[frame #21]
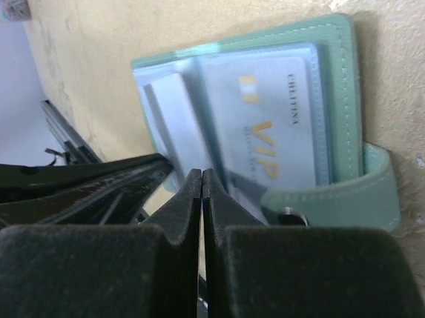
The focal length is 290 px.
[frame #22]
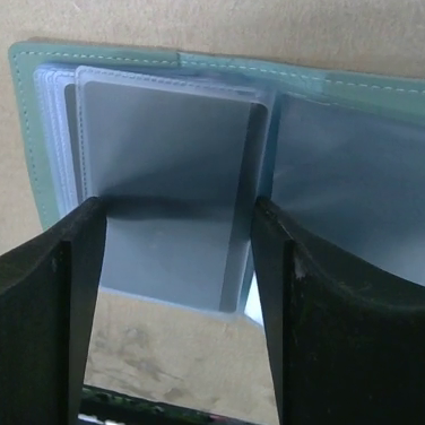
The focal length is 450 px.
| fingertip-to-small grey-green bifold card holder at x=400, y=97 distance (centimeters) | 8 |
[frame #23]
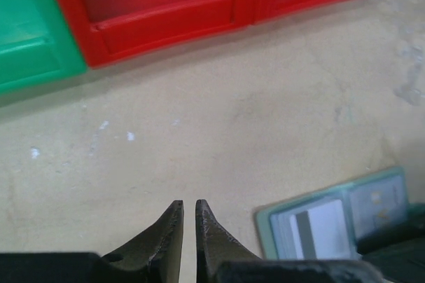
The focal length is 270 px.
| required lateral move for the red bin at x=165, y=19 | left |
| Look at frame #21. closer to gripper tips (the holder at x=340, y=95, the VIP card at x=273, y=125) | VIP card |
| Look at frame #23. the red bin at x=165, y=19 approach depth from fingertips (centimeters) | 10 |
